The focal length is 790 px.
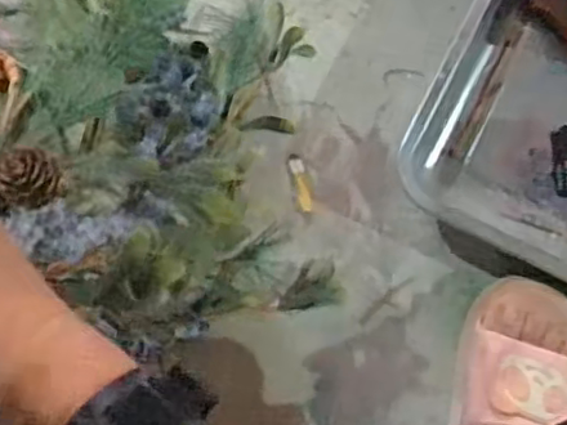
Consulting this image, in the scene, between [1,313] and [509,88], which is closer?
[1,313]

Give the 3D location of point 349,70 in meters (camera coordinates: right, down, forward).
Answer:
(0.057, -0.121, 0.671)

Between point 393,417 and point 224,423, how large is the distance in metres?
0.141

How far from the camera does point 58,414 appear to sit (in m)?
0.286

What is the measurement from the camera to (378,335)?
2.126 ft

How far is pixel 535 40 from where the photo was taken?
656mm

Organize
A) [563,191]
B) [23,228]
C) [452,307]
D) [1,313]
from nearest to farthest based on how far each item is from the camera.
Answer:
[1,313]
[23,228]
[563,191]
[452,307]

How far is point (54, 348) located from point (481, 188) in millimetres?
438

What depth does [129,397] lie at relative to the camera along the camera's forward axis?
281 mm

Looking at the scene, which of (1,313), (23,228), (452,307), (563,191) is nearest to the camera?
(1,313)

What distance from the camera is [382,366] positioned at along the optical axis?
645 mm

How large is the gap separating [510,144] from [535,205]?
0.057 m

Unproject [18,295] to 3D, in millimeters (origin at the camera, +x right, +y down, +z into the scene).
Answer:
(-92, 29, 292)

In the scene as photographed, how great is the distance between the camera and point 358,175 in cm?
66.7

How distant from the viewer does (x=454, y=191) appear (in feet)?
2.122

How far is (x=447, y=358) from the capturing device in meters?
0.638

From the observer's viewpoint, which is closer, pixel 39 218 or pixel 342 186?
pixel 39 218

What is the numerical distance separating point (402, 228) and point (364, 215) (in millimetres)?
35

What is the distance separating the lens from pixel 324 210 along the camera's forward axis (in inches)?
26.35

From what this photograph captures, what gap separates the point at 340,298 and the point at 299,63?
20.2 cm

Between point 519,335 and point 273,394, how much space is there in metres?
0.208

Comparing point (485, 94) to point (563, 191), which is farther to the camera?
point (485, 94)

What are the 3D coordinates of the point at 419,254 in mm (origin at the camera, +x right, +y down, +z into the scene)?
(114, 35, 652)
